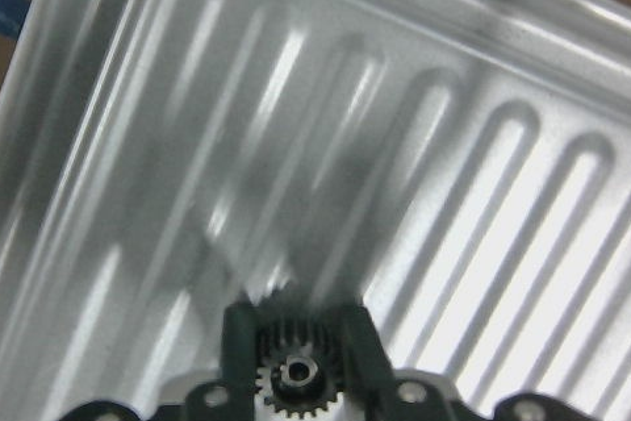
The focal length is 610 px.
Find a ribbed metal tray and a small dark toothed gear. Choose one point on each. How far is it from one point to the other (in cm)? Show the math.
Ribbed metal tray: pixel (279, 79), depth: about 14.2 cm
Small dark toothed gear: pixel (299, 375), depth: about 14.3 cm
Gap across the image: about 6.9 cm
Depth gap = 14.3 - 14.2 = 0.1 cm
Total distance = sqrt(gap across the image^2 + depth gap^2) = sqrt(6.9^2 + 0.1^2) = 6.9 cm
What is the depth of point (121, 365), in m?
0.157
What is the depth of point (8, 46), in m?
0.143
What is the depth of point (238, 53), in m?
0.141
